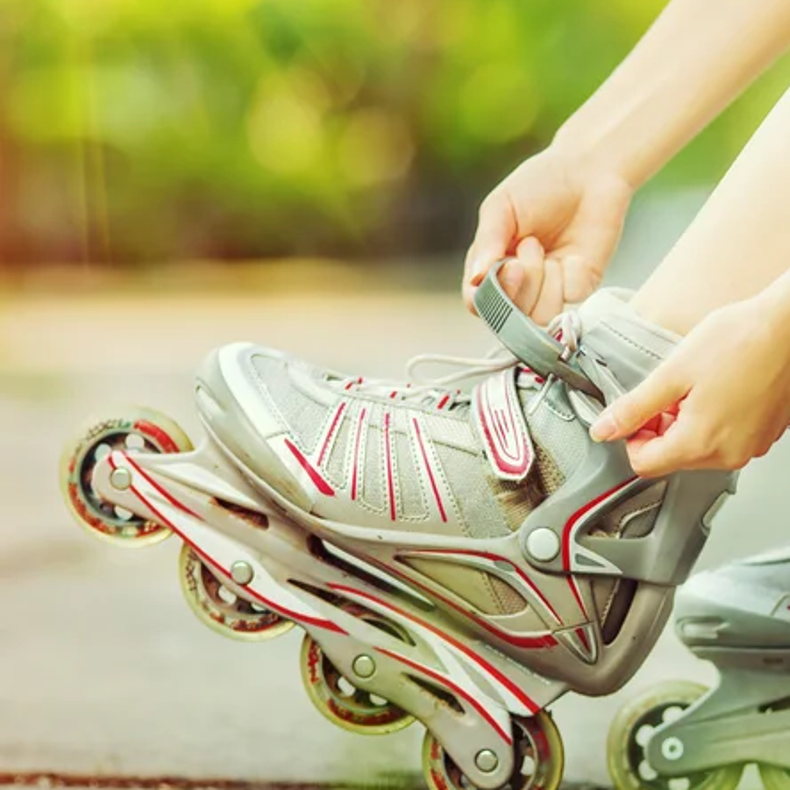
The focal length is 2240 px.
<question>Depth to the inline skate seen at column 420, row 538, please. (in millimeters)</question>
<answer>1247</answer>
